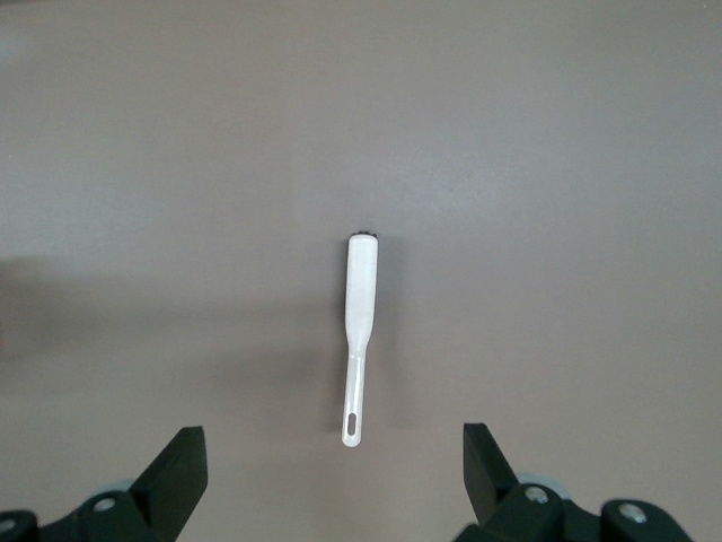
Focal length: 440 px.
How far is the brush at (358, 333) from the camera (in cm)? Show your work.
Physical size ≈ 29.4 cm
Endpoints: (353, 446), (363, 234)
Apparent size = √((363 - 353)² + (446 - 234)²) = 212 px
Depth = focal length × physical size / apparent size = 440 × 29.4 / 212 = 61.0 cm
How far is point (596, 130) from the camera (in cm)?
60.4
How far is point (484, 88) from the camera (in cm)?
60.2
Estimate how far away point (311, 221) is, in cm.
62.4
